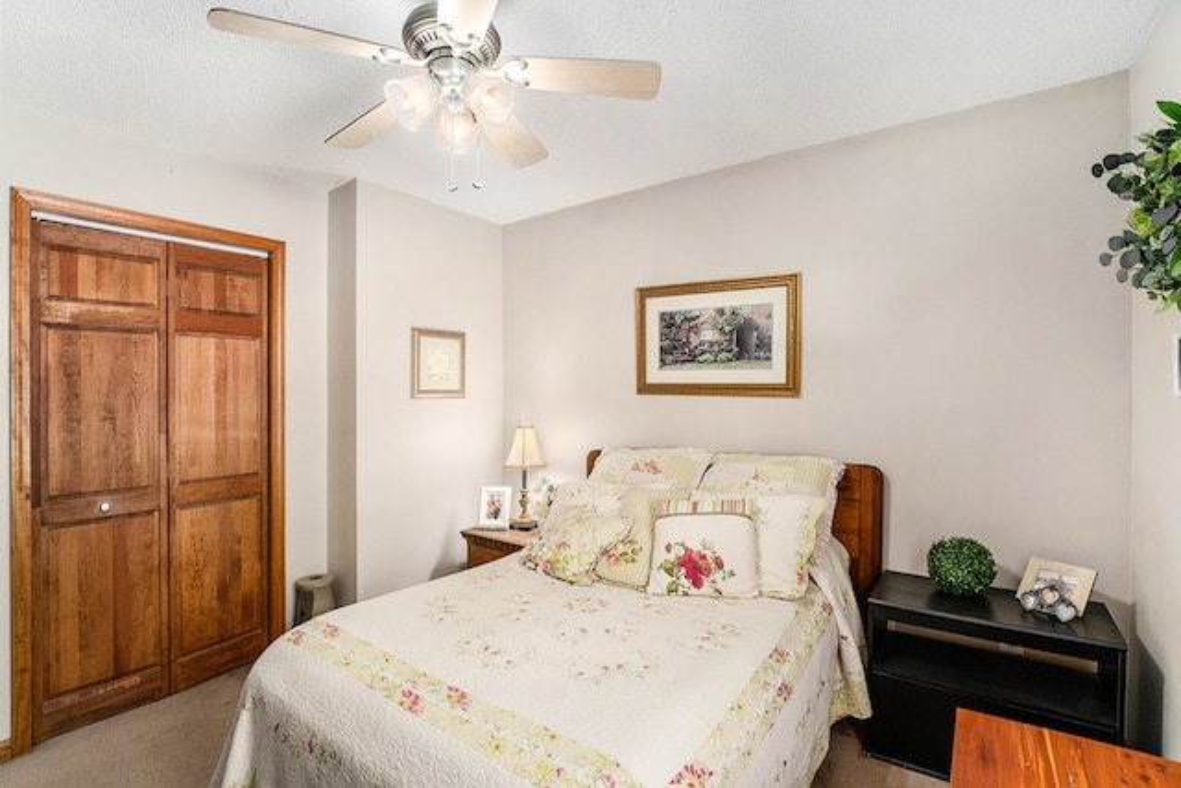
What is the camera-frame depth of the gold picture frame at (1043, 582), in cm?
211.0
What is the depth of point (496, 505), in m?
3.58
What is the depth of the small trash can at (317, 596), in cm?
318.6
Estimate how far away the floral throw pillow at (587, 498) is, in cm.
274.8
